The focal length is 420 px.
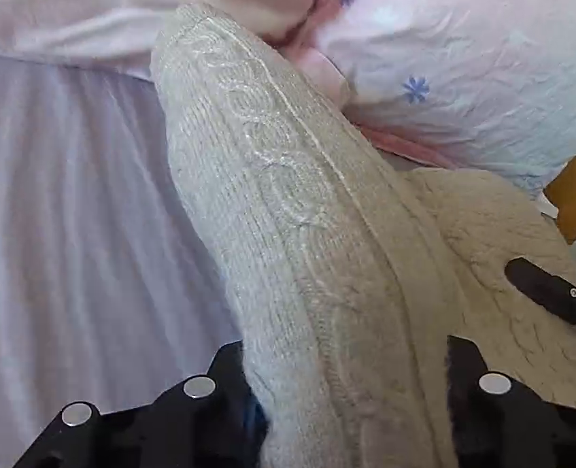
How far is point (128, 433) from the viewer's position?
0.258 ft

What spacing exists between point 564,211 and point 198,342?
5.931ft

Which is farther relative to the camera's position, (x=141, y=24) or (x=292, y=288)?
(x=141, y=24)

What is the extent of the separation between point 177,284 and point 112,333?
0.04 meters

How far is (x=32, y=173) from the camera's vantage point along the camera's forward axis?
0.17 m

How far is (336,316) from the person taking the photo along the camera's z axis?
9.0 centimetres

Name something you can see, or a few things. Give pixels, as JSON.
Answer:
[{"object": "cream cable-knit sweater", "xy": [296, 235]}]

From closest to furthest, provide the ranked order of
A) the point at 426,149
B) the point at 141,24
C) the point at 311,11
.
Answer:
the point at 141,24
the point at 311,11
the point at 426,149

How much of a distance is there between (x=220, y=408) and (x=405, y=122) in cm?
31.5

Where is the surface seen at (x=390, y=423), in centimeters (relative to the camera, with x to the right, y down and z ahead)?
(2.0, 3.9, 7.8)

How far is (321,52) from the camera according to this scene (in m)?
0.29

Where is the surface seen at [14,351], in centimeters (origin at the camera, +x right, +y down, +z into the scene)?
(-10.1, 4.4, 12.5)

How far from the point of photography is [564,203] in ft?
4.95

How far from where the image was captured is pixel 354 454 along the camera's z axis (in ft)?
0.24

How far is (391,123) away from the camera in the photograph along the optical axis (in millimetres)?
346

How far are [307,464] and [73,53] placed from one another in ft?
0.77

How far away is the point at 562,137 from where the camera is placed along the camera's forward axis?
0.40 metres
